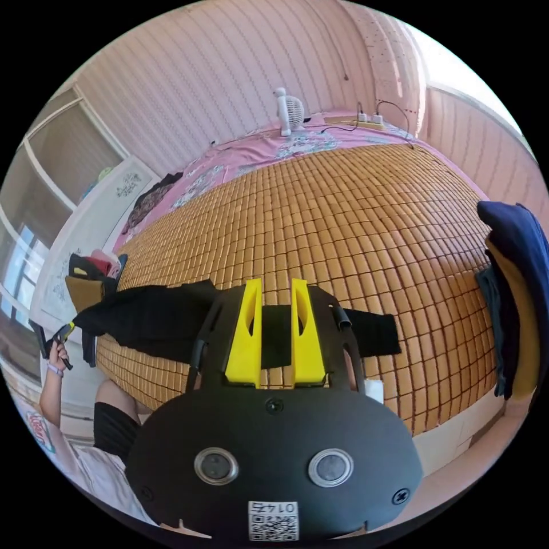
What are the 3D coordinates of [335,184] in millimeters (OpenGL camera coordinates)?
(163, 262, -374)

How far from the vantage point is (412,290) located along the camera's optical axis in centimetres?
20.3

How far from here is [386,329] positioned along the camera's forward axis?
19.7 centimetres

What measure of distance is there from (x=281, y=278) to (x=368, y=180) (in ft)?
1.200

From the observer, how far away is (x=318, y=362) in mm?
62

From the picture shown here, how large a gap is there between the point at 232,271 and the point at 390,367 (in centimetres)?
33.8

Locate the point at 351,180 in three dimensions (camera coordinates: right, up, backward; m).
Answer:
(0.208, 0.274, -0.362)

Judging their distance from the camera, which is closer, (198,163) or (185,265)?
(185,265)

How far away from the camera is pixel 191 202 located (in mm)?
644

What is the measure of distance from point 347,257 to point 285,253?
0.399ft

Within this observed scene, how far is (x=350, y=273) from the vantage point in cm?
25.4

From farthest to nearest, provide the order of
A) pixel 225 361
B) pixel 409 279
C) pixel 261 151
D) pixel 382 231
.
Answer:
pixel 261 151
pixel 382 231
pixel 409 279
pixel 225 361

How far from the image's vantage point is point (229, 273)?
34.2 centimetres

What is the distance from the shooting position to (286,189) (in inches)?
16.85

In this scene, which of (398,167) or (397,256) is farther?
(398,167)

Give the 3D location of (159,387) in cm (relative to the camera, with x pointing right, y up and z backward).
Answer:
(-27.2, -24.8, -26.6)

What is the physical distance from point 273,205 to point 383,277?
1.071ft

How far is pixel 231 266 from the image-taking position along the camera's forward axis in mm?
350

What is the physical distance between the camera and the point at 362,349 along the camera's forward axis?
0.195 meters

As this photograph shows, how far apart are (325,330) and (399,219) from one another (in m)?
0.340

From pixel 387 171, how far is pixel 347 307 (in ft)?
1.456

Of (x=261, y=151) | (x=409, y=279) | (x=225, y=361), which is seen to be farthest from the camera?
(x=261, y=151)

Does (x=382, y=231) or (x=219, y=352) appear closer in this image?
(x=219, y=352)
